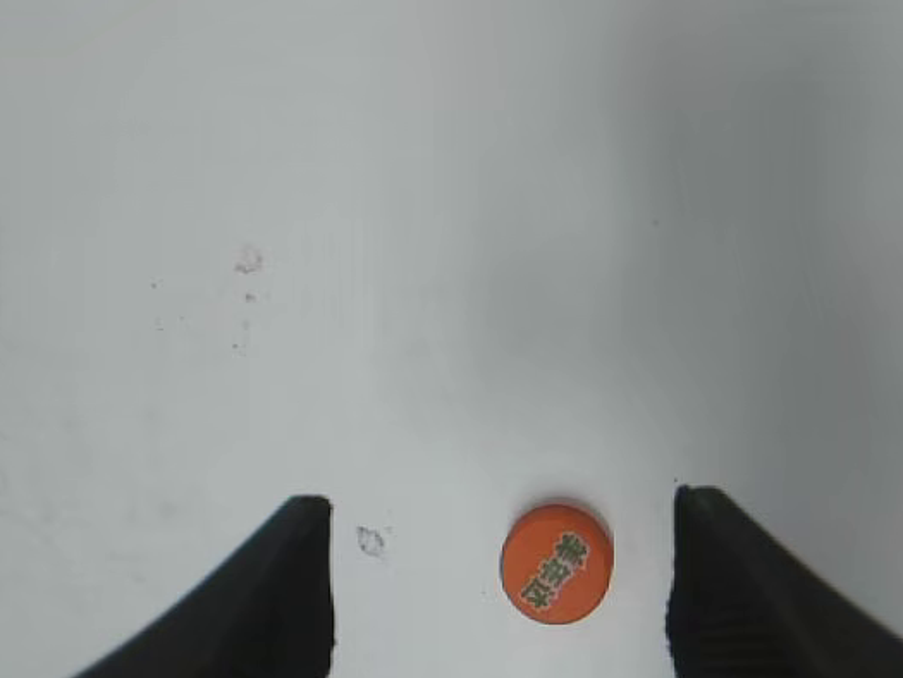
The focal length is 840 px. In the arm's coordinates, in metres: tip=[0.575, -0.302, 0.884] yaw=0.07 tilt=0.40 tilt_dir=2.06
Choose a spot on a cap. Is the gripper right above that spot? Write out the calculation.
Cap: pixel (554, 561)
Spot straight below the gripper: (560, 452)
Error right in the image ≈ 0.000 m
Error up in the image ≈ -0.027 m
Image right, in the arm's axes = (cos(yaw), sin(yaw)) = (cos(0.07), sin(0.07)) = (0.998, 0.070)
Image up, in the arm's axes = (-sin(yaw), cos(yaw)) = (-0.070, 0.998)
Move = error right * image right + error up * image up = 0.000 * (0.998, 0.070) + (-0.027) * (-0.070, 0.998) = (0.002, -0.027) m
Target = tip + move = (0.575, -0.302) + (0.002, -0.027) = (0.577, -0.329) m
Length of the move = sqrt(0.002^2 + (-0.027)^2) = 0.027 m
Lined up (within 0.02 m)? 0.027 >= 0.02, so no
